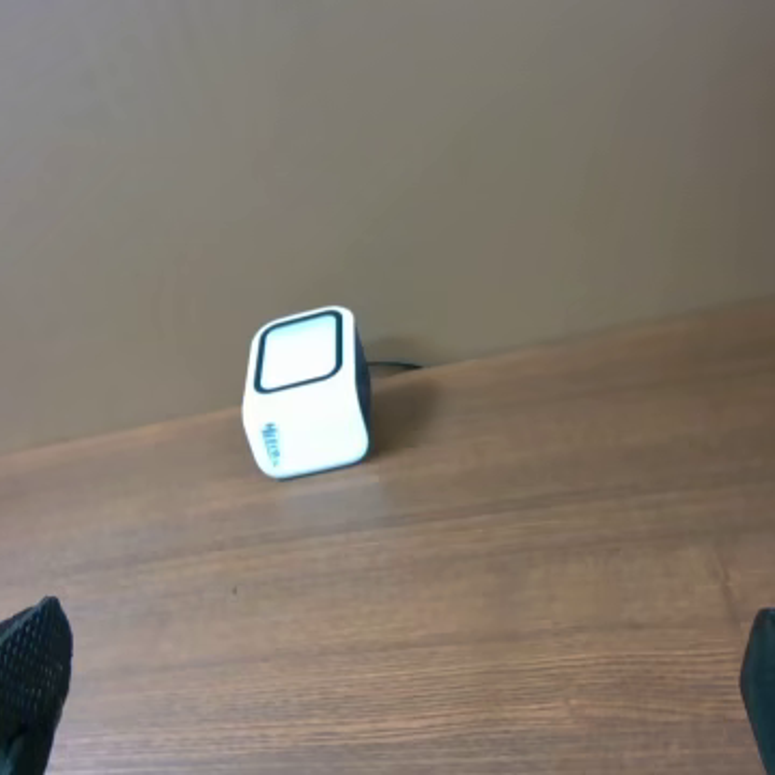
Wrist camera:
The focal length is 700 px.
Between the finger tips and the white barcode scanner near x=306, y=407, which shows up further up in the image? The white barcode scanner near x=306, y=407.
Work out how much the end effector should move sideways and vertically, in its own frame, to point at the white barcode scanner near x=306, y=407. Left 0.076 m and down 0.156 m.
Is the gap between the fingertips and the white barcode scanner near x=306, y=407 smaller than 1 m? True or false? True.
